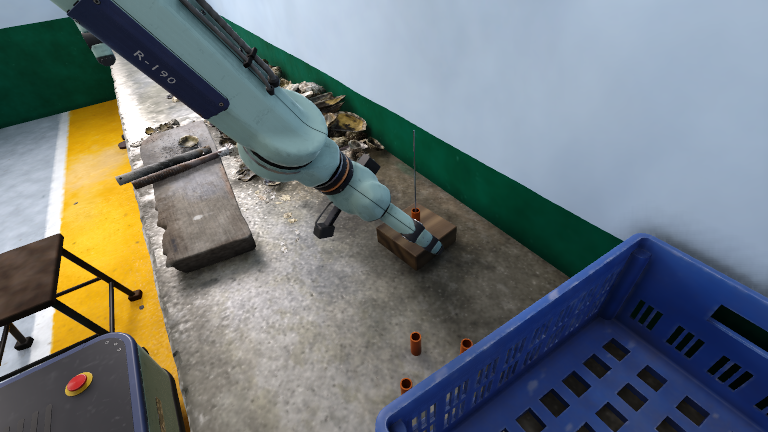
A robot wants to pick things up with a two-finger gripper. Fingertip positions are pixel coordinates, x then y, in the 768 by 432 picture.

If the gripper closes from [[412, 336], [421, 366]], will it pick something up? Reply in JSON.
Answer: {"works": true}

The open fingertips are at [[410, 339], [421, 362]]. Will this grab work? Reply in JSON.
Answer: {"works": true}

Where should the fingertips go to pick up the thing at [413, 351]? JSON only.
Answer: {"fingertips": [[402, 349], [430, 352]]}

